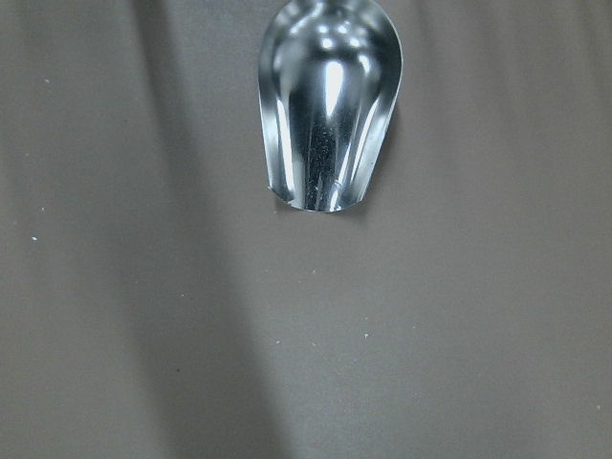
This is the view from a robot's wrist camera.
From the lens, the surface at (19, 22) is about 33 centimeters away.
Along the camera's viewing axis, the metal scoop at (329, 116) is 31 centimeters out.
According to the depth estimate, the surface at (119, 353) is 34 centimeters from the camera.
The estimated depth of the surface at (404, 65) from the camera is 33 centimeters.
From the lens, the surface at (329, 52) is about 31 centimeters away.
